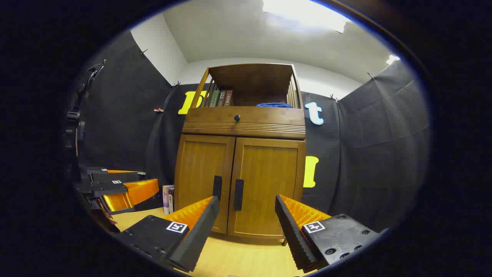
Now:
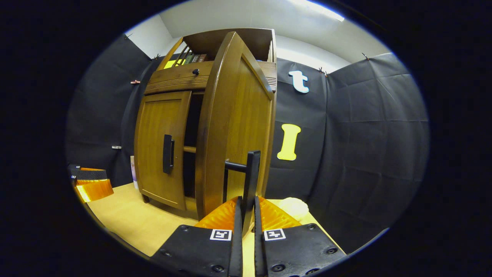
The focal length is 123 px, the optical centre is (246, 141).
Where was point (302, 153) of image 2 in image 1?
[320, 180]
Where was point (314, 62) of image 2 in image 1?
[325, 88]
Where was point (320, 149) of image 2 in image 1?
[336, 175]
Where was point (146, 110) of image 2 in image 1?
[187, 149]
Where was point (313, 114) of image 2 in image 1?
[328, 144]
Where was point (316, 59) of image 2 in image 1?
[326, 85]
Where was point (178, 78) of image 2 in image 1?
[220, 121]
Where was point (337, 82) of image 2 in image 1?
[348, 109]
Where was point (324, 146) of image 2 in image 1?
[340, 171]
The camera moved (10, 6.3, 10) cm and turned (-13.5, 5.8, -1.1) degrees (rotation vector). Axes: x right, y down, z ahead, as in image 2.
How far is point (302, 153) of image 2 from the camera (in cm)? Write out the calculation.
Match in image 1: (320, 180)
Lens distortion: too large to triangulate
Estimated depth: about 94.1 cm
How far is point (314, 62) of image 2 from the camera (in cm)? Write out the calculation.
Match in image 1: (325, 88)
Lens distortion: too large to triangulate
Estimated depth: about 100.0 cm
